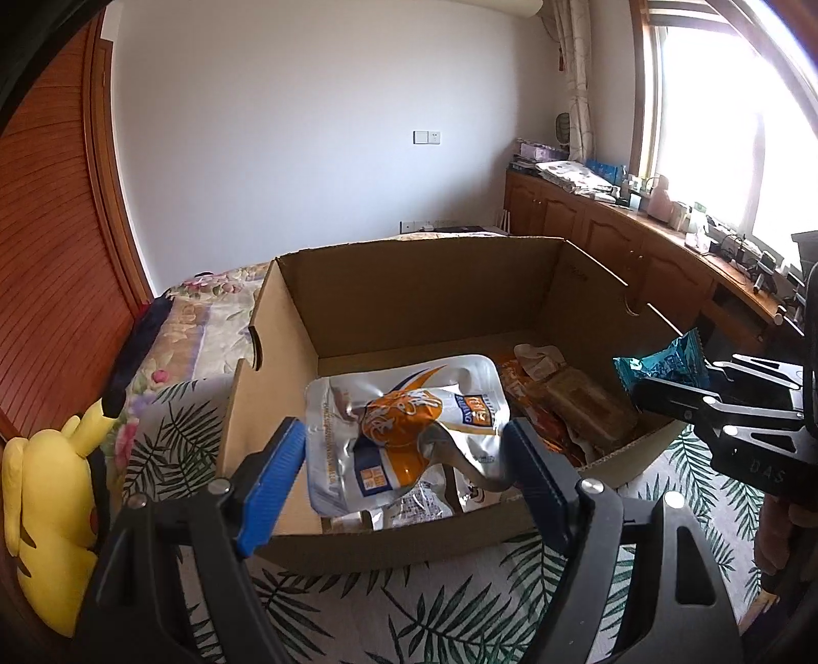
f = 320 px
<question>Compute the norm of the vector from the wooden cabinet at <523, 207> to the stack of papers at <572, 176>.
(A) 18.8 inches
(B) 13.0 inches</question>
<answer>(A)</answer>
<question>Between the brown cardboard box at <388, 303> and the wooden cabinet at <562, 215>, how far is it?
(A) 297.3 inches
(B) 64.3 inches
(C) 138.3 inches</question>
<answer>(B)</answer>
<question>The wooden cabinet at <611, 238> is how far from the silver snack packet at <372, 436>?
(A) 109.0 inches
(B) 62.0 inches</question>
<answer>(B)</answer>
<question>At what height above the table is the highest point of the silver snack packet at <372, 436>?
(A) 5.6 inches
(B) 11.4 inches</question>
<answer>(A)</answer>
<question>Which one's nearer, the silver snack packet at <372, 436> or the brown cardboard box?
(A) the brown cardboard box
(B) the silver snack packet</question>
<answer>(B)</answer>
